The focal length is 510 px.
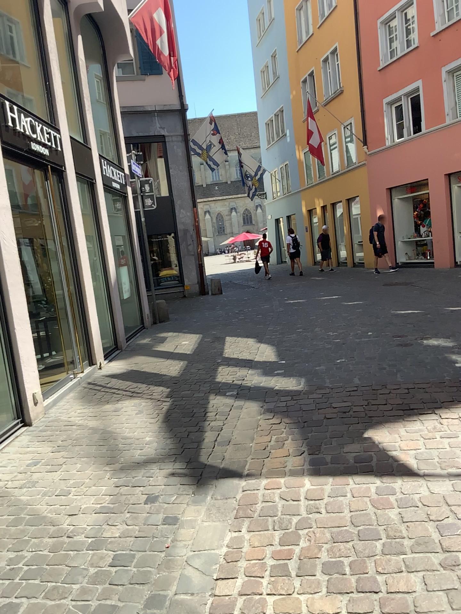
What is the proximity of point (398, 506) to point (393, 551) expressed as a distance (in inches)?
13.5

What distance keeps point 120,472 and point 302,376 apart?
2.11m

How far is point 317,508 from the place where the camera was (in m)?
2.45

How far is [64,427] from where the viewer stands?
4.08 metres

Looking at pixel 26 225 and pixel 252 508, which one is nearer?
pixel 252 508

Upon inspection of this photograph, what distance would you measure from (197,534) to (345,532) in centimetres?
68

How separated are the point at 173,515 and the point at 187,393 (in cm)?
210

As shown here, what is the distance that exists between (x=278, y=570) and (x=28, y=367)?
296cm

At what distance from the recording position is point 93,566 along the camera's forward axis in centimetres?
221

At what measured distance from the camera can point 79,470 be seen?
320 cm

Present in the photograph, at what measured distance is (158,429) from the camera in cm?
382

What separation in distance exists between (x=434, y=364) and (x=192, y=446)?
2302 mm

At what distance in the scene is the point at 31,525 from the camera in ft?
8.48

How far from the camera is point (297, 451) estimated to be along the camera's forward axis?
10.2 ft

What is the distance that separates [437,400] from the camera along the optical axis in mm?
3609

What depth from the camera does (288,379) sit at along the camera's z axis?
15.5 feet

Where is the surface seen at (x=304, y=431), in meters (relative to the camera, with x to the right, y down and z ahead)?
(0.49, 0.84, 3.40)

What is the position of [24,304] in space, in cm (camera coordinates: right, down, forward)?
(-173, 0, 428)

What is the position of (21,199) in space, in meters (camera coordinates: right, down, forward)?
(-1.97, -1.00, 4.81)
